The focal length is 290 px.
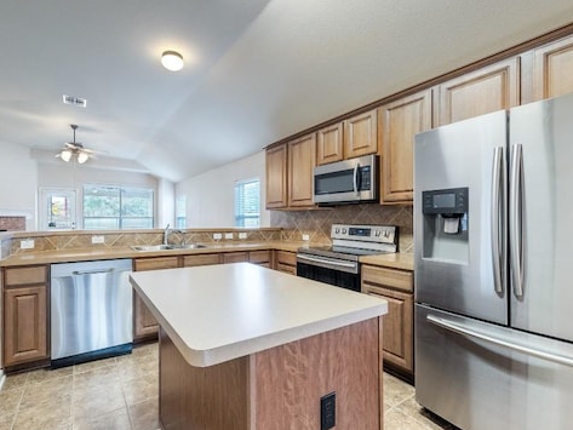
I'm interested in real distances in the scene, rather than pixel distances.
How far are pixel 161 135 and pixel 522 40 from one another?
5.01 meters

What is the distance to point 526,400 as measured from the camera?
1522 mm

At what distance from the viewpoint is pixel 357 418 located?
1.09 metres

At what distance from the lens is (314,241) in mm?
3883

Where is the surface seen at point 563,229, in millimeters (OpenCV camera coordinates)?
(1202, 66, 1457)

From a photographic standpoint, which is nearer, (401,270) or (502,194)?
(502,194)

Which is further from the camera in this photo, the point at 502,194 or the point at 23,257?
the point at 23,257

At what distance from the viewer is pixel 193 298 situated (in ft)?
3.77

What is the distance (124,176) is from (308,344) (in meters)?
8.64

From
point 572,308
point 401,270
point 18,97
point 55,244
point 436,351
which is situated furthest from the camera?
point 18,97

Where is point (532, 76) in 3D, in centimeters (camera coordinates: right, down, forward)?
(144, -83, 196)

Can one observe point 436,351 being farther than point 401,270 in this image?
No

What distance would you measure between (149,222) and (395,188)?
800 cm

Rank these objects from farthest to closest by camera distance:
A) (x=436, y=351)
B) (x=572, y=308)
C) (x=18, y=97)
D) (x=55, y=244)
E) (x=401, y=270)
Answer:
(x=18, y=97)
(x=55, y=244)
(x=401, y=270)
(x=436, y=351)
(x=572, y=308)

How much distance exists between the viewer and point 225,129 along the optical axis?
13.6ft

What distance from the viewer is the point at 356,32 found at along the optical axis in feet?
7.28

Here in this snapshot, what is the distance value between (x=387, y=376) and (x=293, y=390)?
1.86 metres

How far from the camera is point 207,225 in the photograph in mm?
6692

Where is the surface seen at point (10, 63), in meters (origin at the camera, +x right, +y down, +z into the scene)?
(-2.91, -1.59, 2.70)

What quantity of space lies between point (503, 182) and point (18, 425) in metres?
3.04

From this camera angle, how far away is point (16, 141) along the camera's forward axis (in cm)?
552

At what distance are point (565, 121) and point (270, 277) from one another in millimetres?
1525

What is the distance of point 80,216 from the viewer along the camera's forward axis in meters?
7.23
